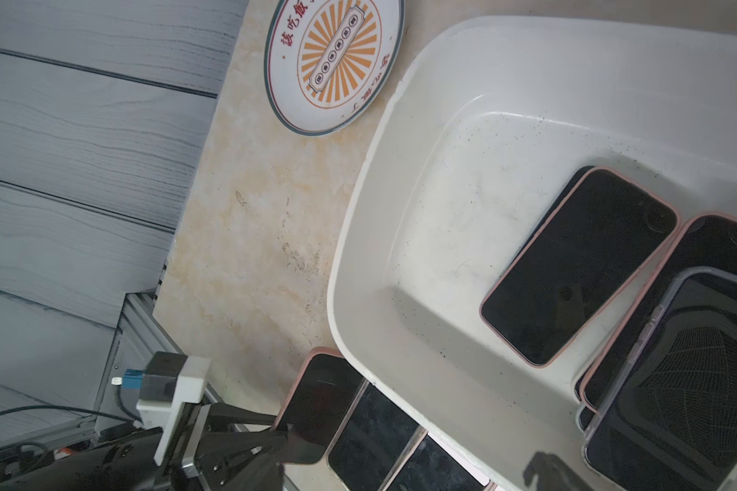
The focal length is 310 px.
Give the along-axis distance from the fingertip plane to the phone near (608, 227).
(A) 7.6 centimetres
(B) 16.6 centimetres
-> (B)
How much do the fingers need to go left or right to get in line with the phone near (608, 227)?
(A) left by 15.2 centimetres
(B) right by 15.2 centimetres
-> (B)
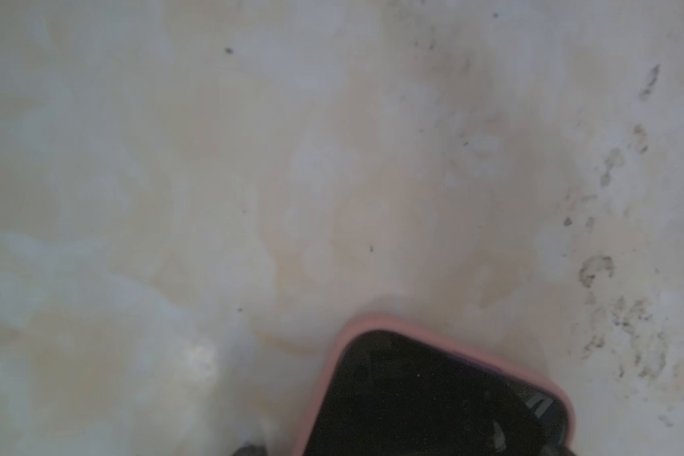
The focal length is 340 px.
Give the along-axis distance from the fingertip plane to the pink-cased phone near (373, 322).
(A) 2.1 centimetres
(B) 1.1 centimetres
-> (B)
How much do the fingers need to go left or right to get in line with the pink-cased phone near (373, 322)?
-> Left by 0.5 centimetres
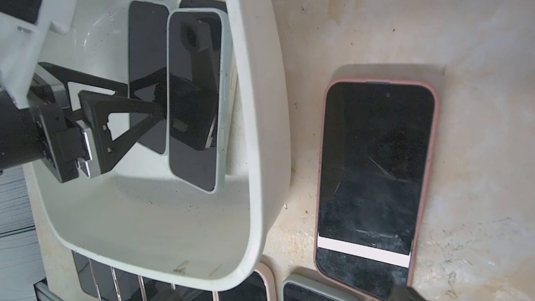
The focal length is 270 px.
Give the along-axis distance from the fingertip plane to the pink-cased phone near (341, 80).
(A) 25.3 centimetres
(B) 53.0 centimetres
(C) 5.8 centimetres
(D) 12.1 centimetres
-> (D)
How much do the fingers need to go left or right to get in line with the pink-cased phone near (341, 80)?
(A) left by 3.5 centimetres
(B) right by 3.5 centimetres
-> (B)
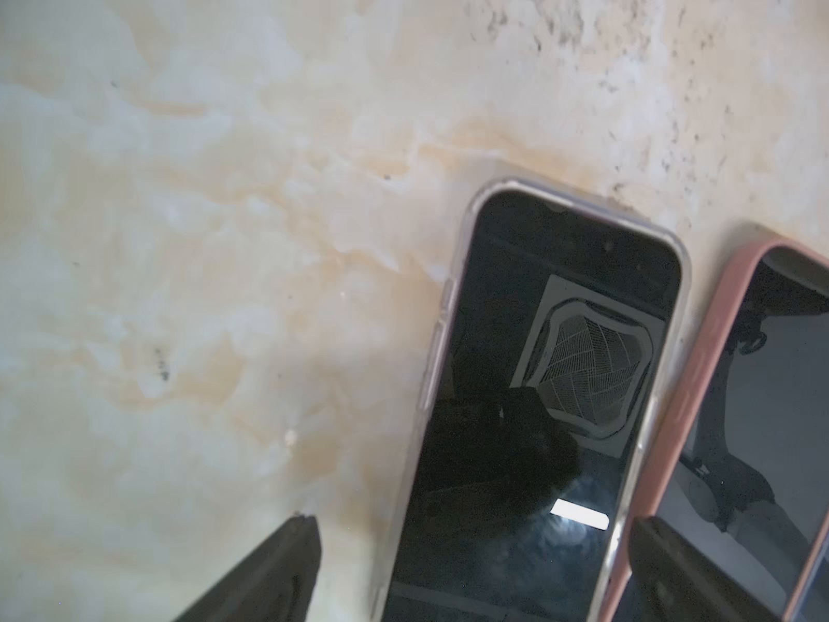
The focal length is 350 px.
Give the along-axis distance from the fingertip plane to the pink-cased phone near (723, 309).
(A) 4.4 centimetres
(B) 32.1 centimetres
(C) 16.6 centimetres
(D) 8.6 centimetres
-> (A)
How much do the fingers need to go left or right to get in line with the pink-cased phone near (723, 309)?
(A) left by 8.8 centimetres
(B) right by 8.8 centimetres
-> (B)
